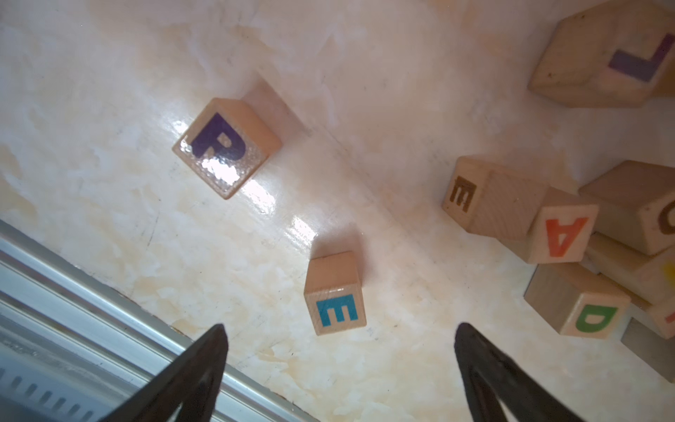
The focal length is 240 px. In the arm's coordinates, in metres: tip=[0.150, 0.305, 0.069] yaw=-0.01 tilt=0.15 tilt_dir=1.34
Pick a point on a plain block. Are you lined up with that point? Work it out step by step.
Plain block: at (493, 199)
Going straight down, the gripper lands at: (338, 289)
Error right in the picture ≈ 0.071 m
Error up in the picture ≈ 0.047 m
Picture right, in the arm's axes = (cos(yaw), sin(yaw)) = (cos(-0.01), sin(-0.01)) = (1.000, -0.010)
Picture up, in the arm's axes = (-sin(yaw), cos(yaw)) = (0.010, 1.000)
Move = error right × picture right + error up × picture up = 0.071 × (1.000, -0.010) + 0.047 × (0.010, 1.000) = (0.071, 0.046) m
New position = tip + move = (0.150, 0.305) + (0.071, 0.046) = (0.221, 0.351) m
Length of the move = √(0.071² + 0.046²) = 0.085 m
Lined up (within 0.02 m)? 0.085 ≥ 0.02, so no
